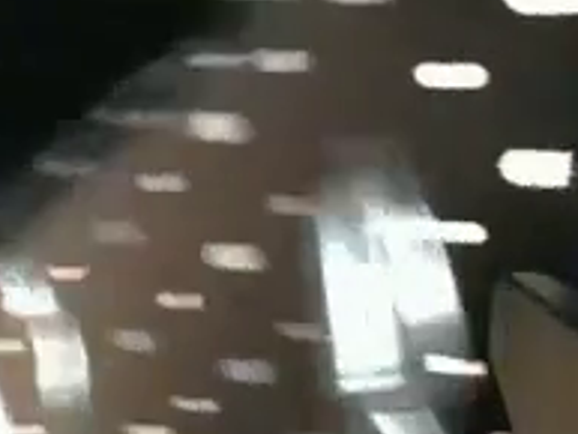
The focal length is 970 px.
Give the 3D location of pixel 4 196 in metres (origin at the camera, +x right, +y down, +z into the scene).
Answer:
(-0.039, -0.003, 0.129)

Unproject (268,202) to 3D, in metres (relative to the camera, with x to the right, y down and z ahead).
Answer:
(-0.003, -0.002, 0.119)

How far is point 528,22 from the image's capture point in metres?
0.102

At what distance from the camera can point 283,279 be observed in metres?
0.123

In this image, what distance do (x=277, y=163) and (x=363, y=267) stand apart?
0.016 m

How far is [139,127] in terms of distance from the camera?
0.120 meters

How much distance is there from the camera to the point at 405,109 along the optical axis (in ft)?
0.358

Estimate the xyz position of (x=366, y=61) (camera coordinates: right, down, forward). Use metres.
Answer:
(0.008, -0.017, 0.109)

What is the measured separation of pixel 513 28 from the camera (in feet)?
0.336

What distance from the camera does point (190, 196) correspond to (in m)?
0.122

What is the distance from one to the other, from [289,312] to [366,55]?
3.5cm

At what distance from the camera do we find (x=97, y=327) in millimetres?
133

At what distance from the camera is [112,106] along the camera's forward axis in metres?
0.120

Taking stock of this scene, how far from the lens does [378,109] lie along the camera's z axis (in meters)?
0.110
